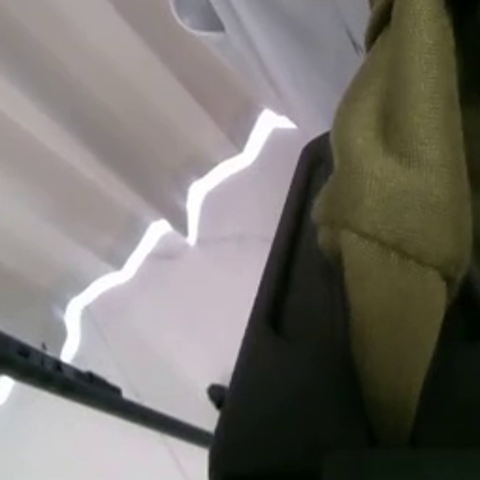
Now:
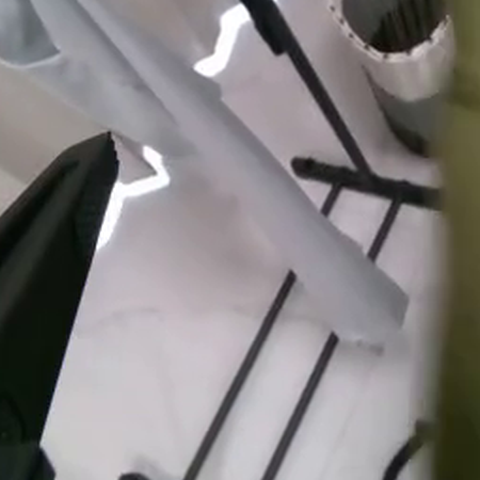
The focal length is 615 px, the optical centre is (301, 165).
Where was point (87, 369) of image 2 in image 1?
[200, 278]
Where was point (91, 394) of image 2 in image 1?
[199, 301]
